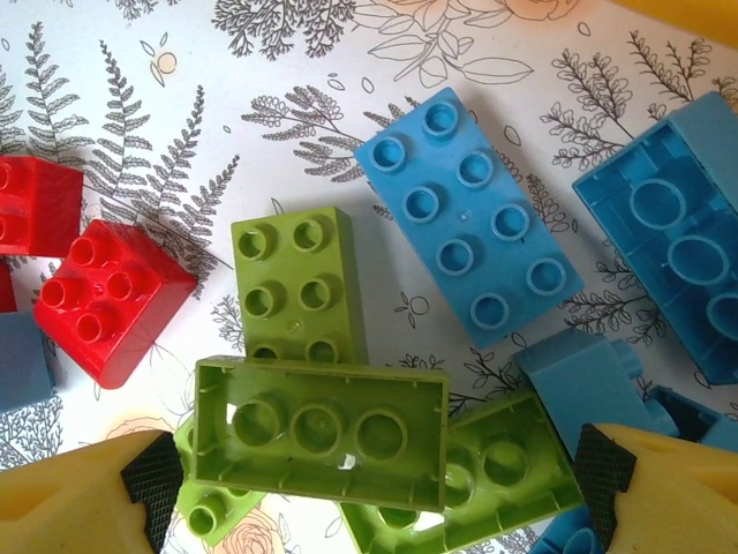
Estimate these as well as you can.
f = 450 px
Printed on a clear overhead transparency and flipped over, which side of the blue eight-stud brick @ 467,237 would the red brick @ 110,300 show up on, right or left?
Options: left | right

right

Suppose a robot labels objects in order along a horizontal pass, and the blue eight-stud brick @ 467,237 gets a later label than the studs-up light green brick @ 298,283. Did it start at the left or right?
Options: right | left

left

Suppose two copies of the red brick @ 110,300 slid sideways at the same speed in opposite directions. Which way, right or left, is the one that exits the photo first going?
Options: right | left

left

